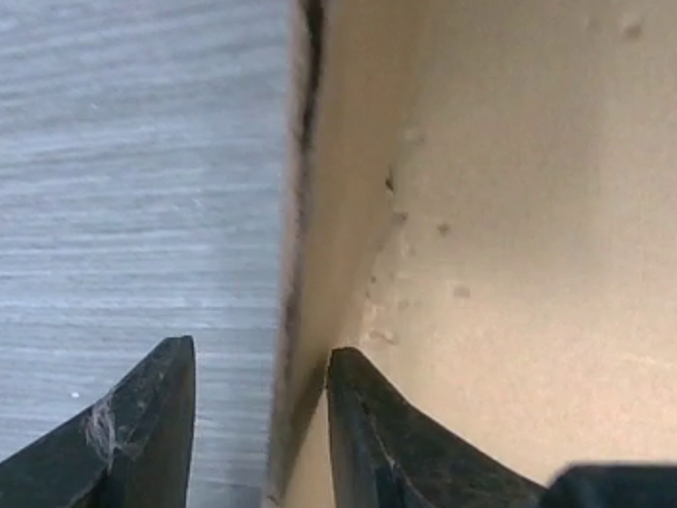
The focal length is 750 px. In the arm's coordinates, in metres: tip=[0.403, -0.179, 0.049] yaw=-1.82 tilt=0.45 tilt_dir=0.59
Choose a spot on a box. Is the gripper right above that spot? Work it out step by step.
Box: at (583, 127)
Spot straight below the gripper: (302, 263)
Error right in the picture ≈ 0.052 m
Error up in the picture ≈ 0.043 m
Picture right, in the arm's axes = (cos(yaw), sin(yaw)) = (cos(-1.82), sin(-1.82)) = (-0.247, -0.969)
Picture up, in the arm's axes = (-sin(yaw), cos(yaw)) = (0.969, -0.247)
Move = error right * picture right + error up * picture up = 0.052 * (-0.247, -0.969) + 0.043 * (0.969, -0.247) = (0.029, -0.061) m
Goal = tip + move = (0.403, -0.179) + (0.029, -0.061) = (0.432, -0.240) m
Length of the move = sqrt(0.029^2 + (-0.061)^2) = 0.068 m
Lined up (within 0.02 m)? 0.068 >= 0.02, so no
